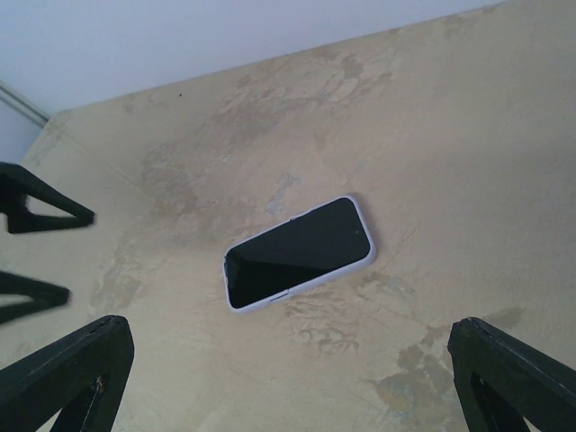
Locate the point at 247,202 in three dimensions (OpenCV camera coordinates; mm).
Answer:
(-48, -14, 415)

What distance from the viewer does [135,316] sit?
1.330 feet

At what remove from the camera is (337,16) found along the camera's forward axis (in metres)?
0.455

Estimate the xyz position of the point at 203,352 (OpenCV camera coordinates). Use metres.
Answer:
(-0.082, 0.135, 0.342)

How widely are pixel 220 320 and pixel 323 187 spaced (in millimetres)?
173

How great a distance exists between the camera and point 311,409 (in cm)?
27.4

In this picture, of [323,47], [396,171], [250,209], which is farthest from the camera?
[323,47]

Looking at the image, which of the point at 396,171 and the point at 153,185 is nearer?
the point at 396,171

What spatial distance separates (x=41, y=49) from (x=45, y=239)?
36.8 centimetres

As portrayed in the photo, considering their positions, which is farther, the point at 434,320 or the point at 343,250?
the point at 343,250

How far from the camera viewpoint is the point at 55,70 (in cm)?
70.6

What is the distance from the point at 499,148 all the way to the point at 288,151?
0.220m

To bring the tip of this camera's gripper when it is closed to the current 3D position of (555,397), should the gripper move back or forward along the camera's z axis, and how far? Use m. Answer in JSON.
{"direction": "back", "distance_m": 0.037}

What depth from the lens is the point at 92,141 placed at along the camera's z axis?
26.82 inches

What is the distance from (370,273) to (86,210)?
266 mm

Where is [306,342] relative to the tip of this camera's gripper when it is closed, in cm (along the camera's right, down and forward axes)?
(1.5, 7.7, 20.6)

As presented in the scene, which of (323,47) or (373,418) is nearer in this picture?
(373,418)

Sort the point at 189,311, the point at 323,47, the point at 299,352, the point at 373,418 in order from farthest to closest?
1. the point at 323,47
2. the point at 189,311
3. the point at 299,352
4. the point at 373,418

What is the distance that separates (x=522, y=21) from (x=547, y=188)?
0.206 metres

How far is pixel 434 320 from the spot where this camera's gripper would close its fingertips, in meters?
0.208

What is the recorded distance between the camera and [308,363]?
292 mm

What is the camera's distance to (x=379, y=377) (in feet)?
0.864

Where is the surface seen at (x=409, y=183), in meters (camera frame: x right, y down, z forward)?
(0.114, -0.029, 0.332)

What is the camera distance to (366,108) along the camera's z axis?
1.319ft

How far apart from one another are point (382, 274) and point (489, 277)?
0.262 ft

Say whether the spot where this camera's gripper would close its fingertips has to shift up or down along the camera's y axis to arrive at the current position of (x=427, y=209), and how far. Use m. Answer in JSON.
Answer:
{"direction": "up", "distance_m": 0.038}

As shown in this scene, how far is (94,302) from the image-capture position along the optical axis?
17.67 inches
